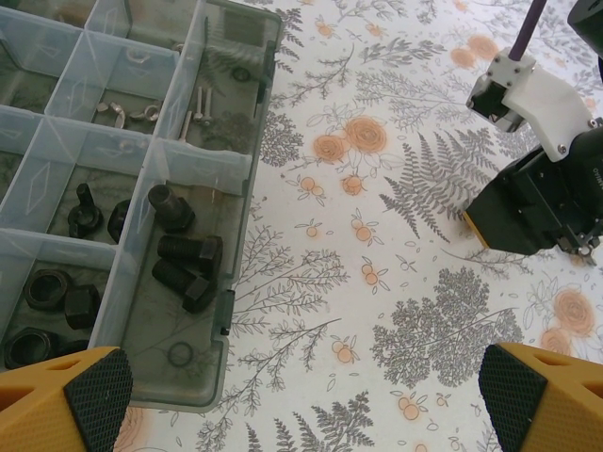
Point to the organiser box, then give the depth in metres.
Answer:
(240, 179), 0.261 metres

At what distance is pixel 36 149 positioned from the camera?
0.703 feet

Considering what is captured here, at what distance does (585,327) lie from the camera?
1.029 feet

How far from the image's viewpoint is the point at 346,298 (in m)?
0.278

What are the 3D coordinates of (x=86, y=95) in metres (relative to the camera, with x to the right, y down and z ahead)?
(-0.153, -0.095, 0.266)

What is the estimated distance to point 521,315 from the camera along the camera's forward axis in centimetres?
30.4

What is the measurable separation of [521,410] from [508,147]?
1.187ft

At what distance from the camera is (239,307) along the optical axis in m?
0.258

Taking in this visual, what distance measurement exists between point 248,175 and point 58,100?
0.127 m

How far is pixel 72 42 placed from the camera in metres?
0.257

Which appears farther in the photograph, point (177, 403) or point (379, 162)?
point (379, 162)

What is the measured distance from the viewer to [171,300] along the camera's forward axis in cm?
24.9

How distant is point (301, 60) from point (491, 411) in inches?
13.42

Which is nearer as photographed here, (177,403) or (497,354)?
(497,354)

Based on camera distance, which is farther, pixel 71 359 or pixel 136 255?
pixel 136 255

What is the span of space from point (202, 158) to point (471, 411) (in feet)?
0.853

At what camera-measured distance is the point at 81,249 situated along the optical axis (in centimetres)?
20.6

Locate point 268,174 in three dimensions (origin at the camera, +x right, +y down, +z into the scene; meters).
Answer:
(-0.024, -0.042, 0.303)
